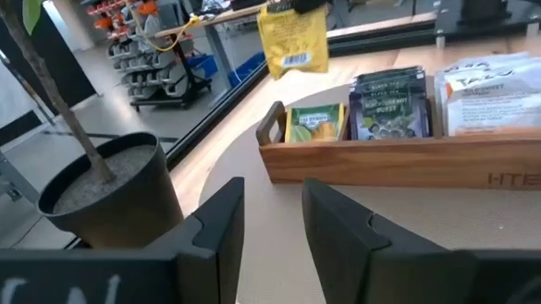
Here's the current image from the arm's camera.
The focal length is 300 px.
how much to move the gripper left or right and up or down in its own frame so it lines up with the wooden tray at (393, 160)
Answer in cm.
Right: 11.4 cm, then down: 4.7 cm
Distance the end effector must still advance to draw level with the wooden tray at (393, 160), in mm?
137 mm
